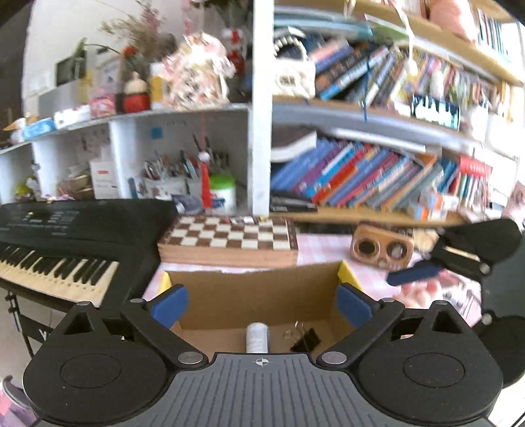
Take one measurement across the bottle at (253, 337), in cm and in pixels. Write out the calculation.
True span ≈ 3.1 cm
Edge pixels: (245, 337), (269, 337)
Span in pixels = 269 - 245 = 24 px
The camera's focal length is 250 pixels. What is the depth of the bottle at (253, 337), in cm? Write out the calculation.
Distance = focal length * true span / span in pixels = 250 * 3.1 / 24 = 32.3 cm
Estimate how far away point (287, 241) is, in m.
0.50
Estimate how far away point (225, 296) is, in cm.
31.5
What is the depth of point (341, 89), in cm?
53.0
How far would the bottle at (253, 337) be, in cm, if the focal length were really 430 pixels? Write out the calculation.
Distance = focal length * true span / span in pixels = 430 * 3.1 / 24 = 55.5 cm
